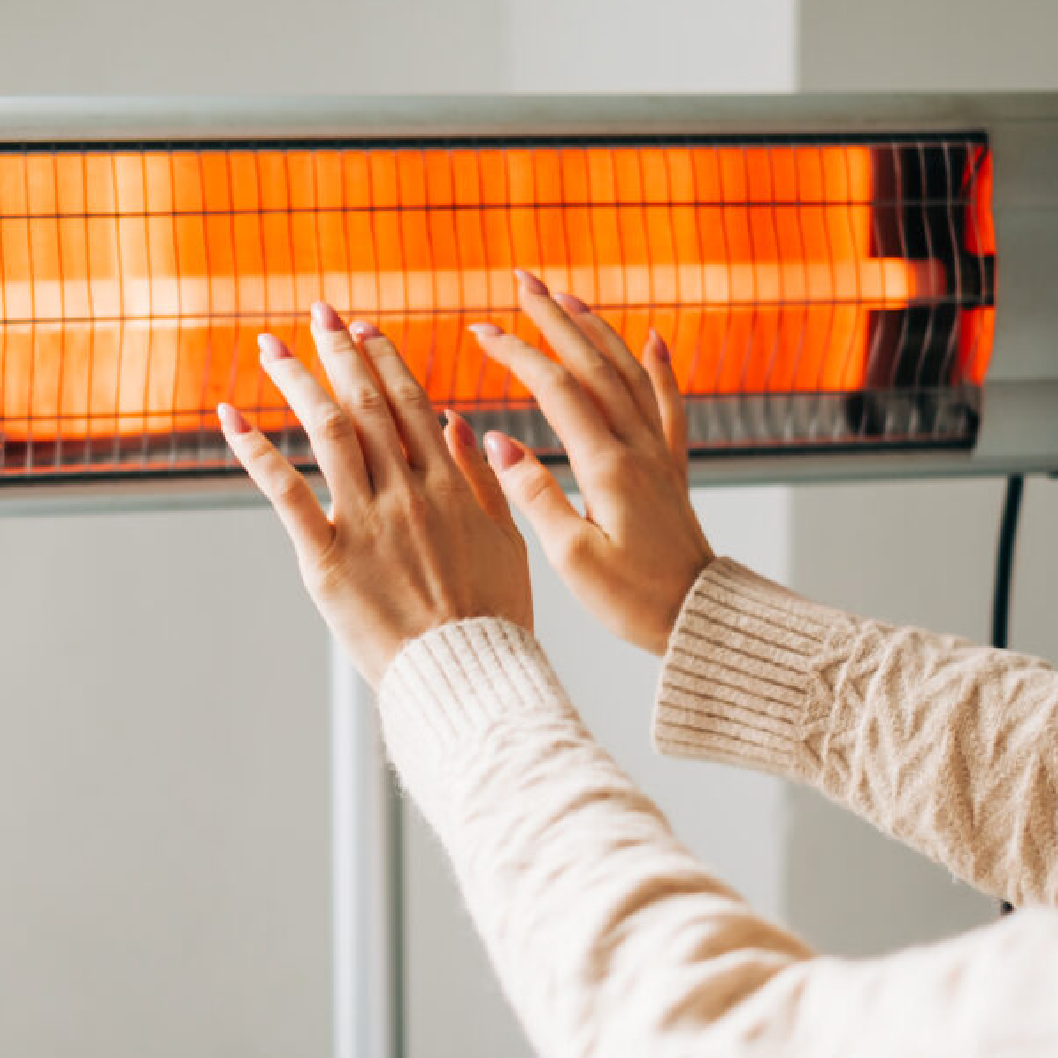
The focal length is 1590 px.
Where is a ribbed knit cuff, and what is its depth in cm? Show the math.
Location: (745, 673)
Opposite edges: (735, 763), (758, 577)
Span in the image = √((758 − 735)² + (763 − 577)²) = 187 px
Actual span ≈ 8.1 cm
Distance from the camera = focal length × actual span ÷ span in the image = 1590 × 8.1 ÷ 187 = 68.9 cm
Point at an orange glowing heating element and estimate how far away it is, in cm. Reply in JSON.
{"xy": [214, 276], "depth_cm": 70.6}
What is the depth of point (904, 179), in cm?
76.3
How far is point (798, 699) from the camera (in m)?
0.671
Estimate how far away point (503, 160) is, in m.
0.721
